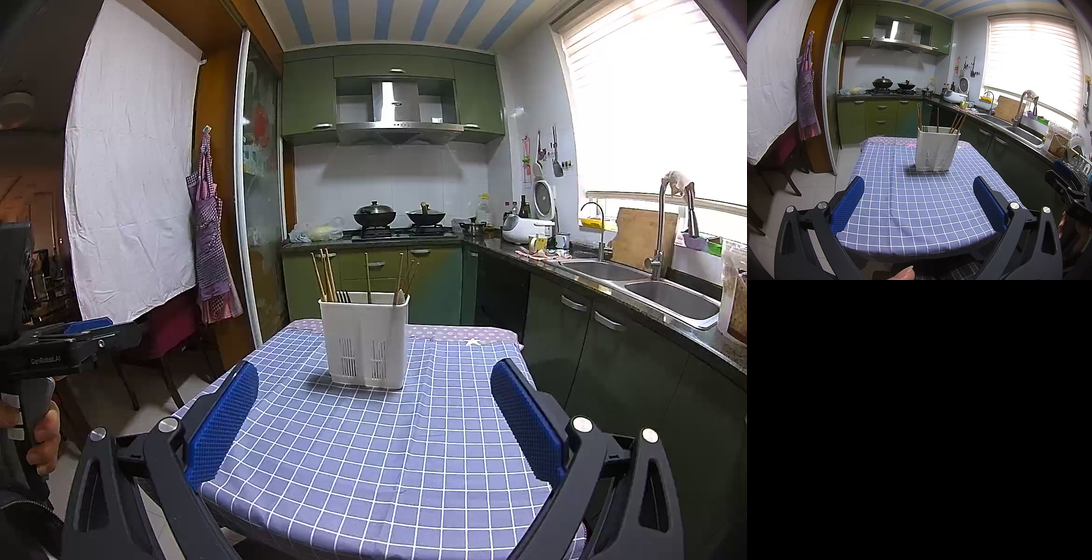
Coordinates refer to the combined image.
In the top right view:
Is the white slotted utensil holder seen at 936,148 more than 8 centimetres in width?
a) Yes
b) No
a
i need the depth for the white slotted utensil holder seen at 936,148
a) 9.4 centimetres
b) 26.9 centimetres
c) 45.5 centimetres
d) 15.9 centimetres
c
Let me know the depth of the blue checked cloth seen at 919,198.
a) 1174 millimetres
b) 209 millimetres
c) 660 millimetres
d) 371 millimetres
d
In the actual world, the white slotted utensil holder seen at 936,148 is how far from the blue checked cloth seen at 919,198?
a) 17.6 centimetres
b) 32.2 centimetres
a
